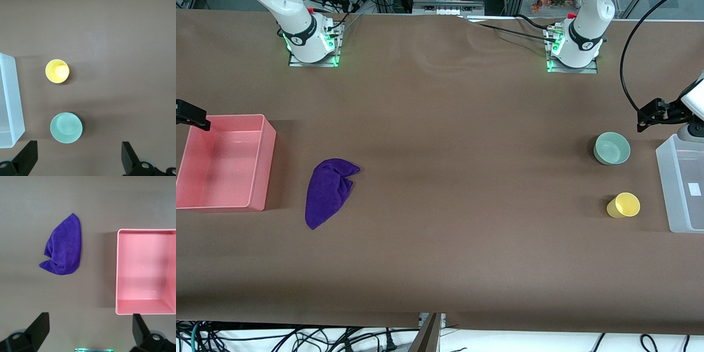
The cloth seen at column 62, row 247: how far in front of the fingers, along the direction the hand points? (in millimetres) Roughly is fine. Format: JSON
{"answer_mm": 404}
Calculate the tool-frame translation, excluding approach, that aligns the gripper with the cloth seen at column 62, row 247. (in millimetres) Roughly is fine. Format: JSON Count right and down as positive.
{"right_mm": -139, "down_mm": -80}
